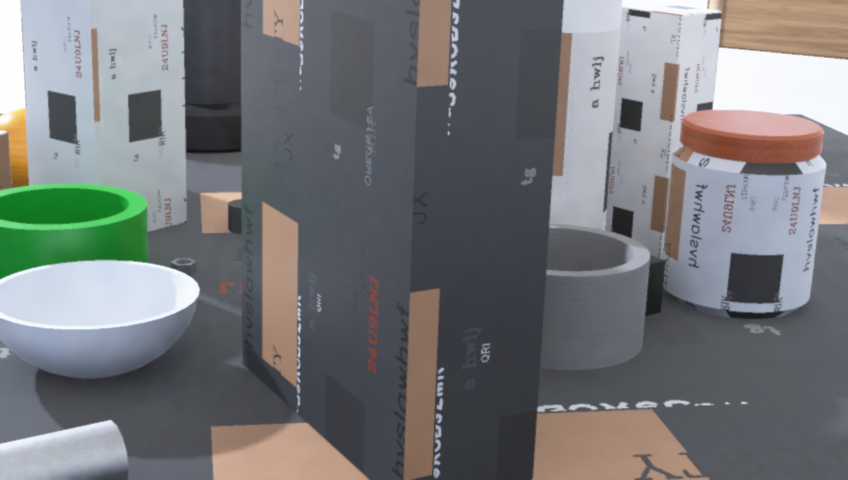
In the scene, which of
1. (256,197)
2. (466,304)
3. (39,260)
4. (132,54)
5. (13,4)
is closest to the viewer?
(466,304)

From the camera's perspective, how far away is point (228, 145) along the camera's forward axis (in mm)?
1057

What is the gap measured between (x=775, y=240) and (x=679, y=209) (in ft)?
0.18

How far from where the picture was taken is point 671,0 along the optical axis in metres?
3.12

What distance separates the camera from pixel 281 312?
0.58 metres

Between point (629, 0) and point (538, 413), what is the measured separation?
343 millimetres

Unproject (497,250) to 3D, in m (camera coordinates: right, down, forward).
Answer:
(0.027, 0.004, 0.490)

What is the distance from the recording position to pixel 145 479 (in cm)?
51.8

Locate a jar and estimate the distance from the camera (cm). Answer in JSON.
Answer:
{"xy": [743, 213], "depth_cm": 70.2}

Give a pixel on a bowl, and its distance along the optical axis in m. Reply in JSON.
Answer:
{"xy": [95, 305], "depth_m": 0.664}

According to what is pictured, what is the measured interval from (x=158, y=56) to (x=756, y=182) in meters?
0.37

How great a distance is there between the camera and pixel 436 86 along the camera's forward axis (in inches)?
18.03

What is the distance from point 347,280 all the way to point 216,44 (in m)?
0.58

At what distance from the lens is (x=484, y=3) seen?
0.46m

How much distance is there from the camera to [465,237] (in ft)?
1.58

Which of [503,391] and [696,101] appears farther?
[696,101]

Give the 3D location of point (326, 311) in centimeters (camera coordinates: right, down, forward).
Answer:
(-4.0, 2.9, 54.1)

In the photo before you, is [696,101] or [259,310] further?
[696,101]

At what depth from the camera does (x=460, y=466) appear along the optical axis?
50.9 centimetres
